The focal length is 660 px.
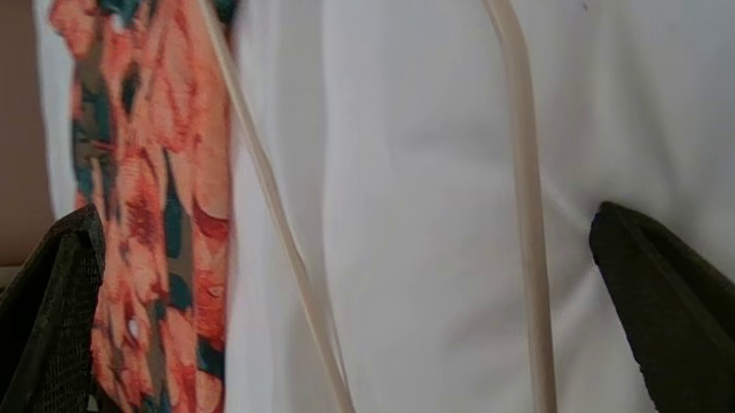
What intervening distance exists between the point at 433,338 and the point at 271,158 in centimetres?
9.5

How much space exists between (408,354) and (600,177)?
0.216ft

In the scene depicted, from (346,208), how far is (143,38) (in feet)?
0.840

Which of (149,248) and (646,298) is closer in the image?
(646,298)

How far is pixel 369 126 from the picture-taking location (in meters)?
0.160

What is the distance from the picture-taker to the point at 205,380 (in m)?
0.295

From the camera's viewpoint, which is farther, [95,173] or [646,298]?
[95,173]

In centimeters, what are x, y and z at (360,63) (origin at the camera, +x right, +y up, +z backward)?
(-0.2, 3.4, -16.0)

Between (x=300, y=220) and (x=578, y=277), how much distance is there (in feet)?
0.341

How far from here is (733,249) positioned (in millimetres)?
91

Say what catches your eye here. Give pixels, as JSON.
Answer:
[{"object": "shirt", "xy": [152, 191]}]

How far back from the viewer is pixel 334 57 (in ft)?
0.561

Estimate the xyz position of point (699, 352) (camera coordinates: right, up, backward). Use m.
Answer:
(0.041, -0.018, -0.083)

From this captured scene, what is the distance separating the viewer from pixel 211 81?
240 millimetres

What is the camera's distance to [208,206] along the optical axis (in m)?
0.260

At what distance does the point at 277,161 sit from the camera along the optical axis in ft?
0.687

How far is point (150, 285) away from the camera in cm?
37.9

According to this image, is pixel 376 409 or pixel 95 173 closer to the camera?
pixel 376 409
